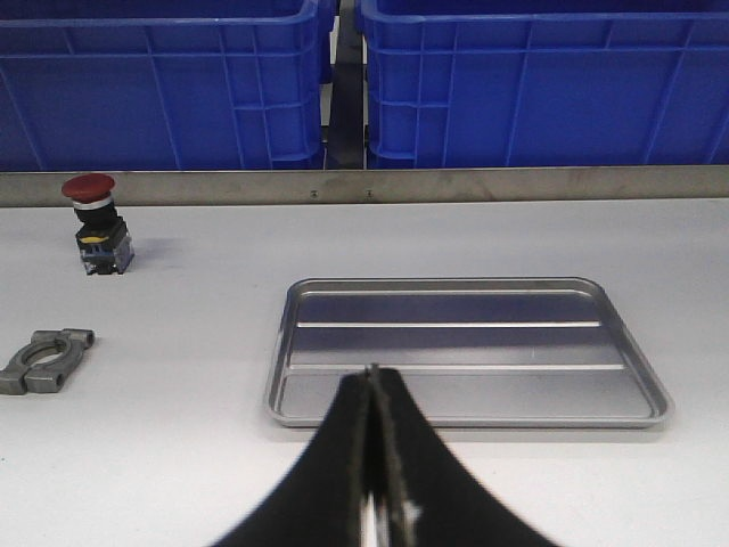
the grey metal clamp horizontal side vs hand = left
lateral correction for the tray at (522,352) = right
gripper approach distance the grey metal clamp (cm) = 20.2
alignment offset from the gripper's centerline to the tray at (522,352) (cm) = 10.3 to the right, 11.3 down
